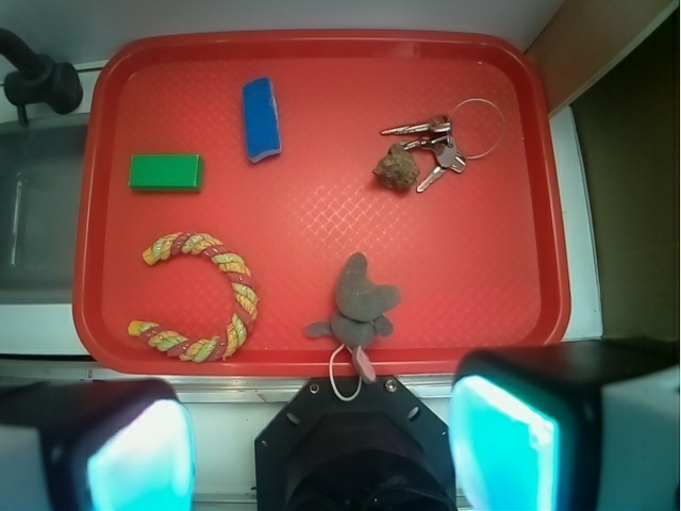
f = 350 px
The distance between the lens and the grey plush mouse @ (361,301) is 24.7 centimetres.
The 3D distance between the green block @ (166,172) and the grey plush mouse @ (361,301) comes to 19.2 centimetres.
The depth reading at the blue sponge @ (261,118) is 29.4 centimetres.
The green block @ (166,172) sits 28.8 centimetres from the camera.
